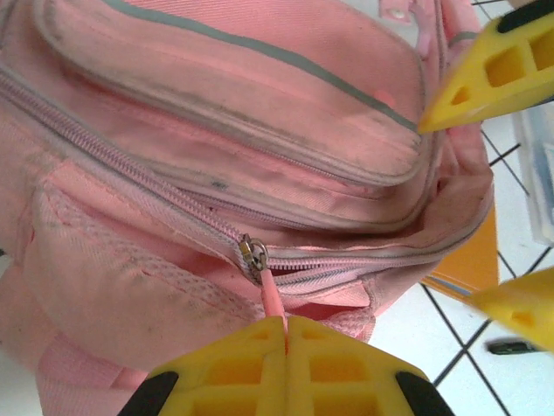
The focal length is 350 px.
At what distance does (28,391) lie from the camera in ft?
0.504

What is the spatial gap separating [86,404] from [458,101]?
0.171 meters

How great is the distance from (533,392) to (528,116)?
32.2 cm

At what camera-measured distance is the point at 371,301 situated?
0.484ft

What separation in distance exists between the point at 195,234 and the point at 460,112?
102 millimetres

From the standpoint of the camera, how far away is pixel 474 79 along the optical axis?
115 millimetres

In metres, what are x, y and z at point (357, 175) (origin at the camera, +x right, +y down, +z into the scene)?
(0.042, -0.017, 0.180)

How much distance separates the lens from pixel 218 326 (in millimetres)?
117

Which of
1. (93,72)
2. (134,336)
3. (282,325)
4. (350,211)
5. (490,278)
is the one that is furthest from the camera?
(490,278)

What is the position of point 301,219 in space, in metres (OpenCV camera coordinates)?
(0.012, 0.006, 0.170)

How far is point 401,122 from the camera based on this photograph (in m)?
0.213

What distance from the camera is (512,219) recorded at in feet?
1.104

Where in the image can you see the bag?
(217,104)

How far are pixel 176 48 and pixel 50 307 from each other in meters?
0.133

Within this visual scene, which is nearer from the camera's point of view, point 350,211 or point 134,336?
point 134,336

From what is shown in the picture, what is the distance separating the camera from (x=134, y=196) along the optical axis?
4.99 inches

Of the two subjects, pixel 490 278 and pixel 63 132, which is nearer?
pixel 63 132

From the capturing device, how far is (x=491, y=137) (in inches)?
14.92
